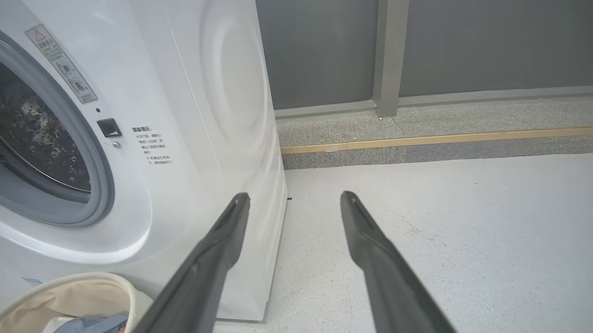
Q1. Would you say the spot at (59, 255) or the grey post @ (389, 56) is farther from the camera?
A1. The grey post @ (389, 56).

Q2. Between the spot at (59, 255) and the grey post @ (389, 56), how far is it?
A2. Approx. 45.2 in.

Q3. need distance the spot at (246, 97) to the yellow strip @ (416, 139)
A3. Approx. 28.7 in.

